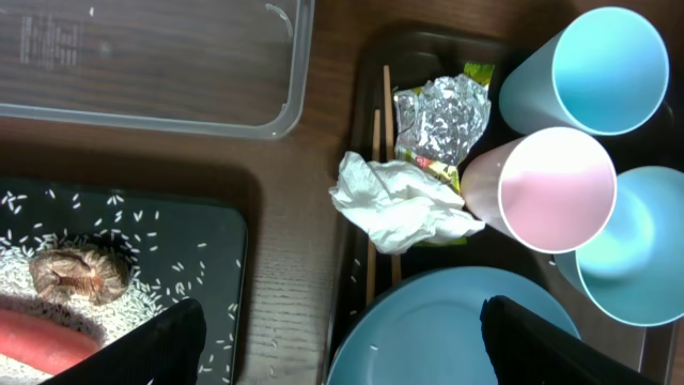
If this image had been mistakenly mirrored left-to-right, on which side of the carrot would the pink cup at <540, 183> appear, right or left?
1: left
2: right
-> 1
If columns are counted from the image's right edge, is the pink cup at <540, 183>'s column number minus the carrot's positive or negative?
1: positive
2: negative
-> 2
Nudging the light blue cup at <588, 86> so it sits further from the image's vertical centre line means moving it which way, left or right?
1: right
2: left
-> 1
